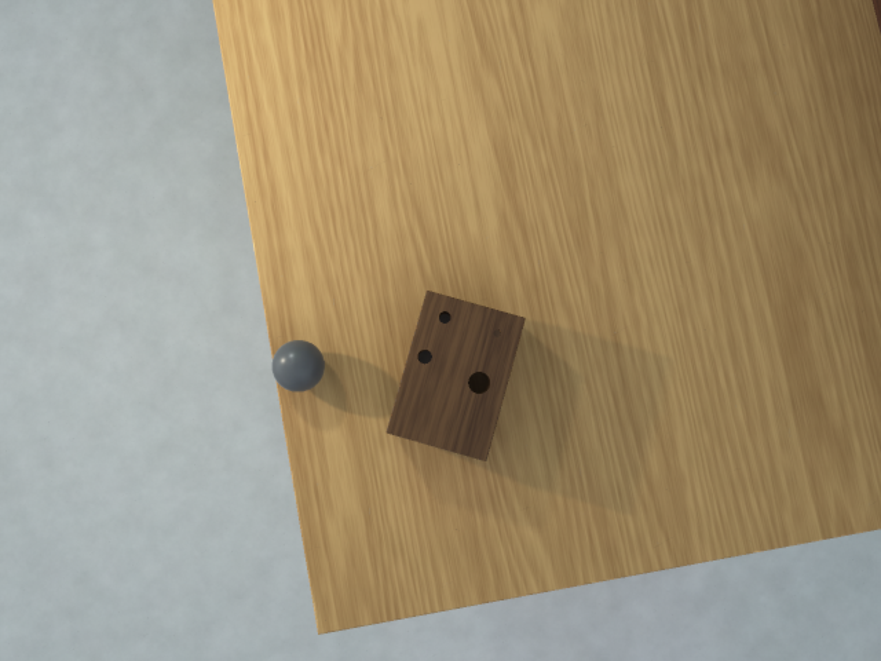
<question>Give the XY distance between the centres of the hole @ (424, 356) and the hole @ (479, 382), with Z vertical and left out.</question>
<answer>~6 centimetres</answer>
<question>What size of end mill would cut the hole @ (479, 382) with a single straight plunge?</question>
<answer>~2 centimetres</answer>
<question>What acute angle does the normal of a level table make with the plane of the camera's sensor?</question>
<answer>~86 deg</answer>
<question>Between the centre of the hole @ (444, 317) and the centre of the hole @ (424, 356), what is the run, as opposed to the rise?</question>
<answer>~4 centimetres</answer>
